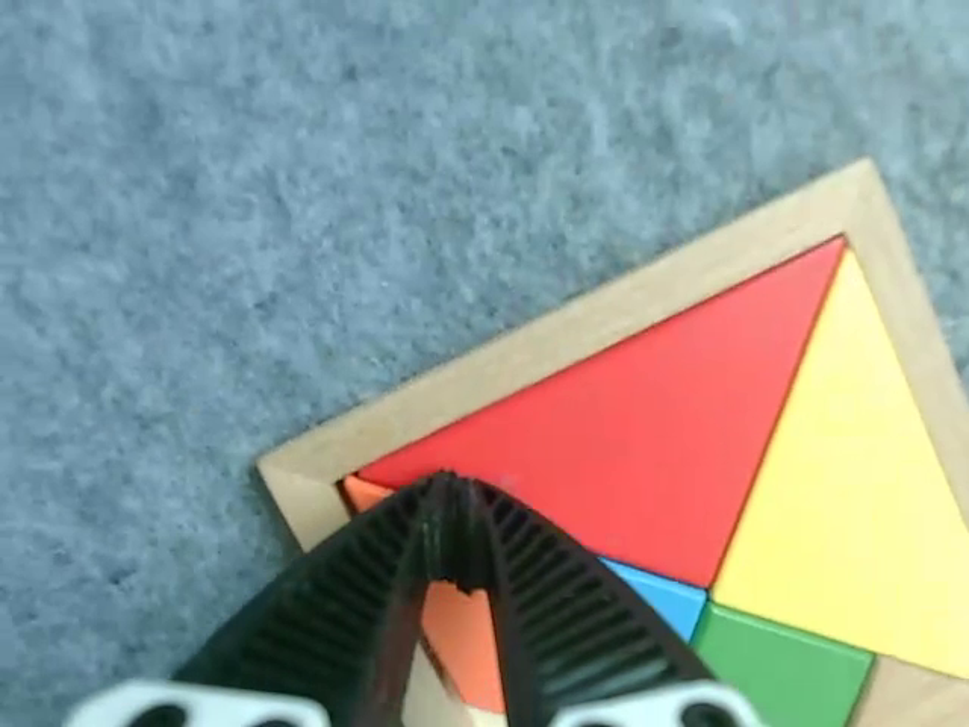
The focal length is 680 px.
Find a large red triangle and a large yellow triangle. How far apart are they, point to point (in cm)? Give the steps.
Large red triangle: pixel (663, 417), depth ≈ 12.2 cm
Large yellow triangle: pixel (850, 549), depth ≈ 12.8 cm
Difference in the image plane ≈ 4.4 cm
Depth difference = 12.8 - 12.2 = 0.6 cm
Total distance = sqrt(difference in the image plane^2 + depth difference^2) = sqrt(4.4^2 + 0.6^2) = 4.4 cm
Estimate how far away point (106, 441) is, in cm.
12.6
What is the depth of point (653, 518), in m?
0.124
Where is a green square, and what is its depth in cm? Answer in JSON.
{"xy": [798, 677], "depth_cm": 13.1}
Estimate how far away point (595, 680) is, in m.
0.080
